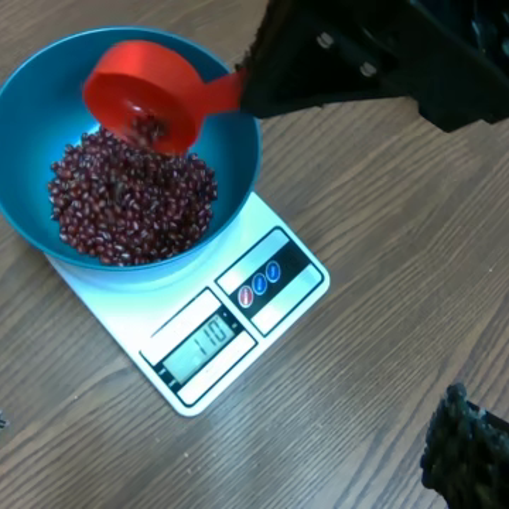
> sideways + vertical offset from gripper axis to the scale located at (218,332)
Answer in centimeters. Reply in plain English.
Move 0.1 centimeters left and 12.2 centimeters down.
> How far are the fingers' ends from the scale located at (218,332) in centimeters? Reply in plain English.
My estimate: 23.5 centimeters.
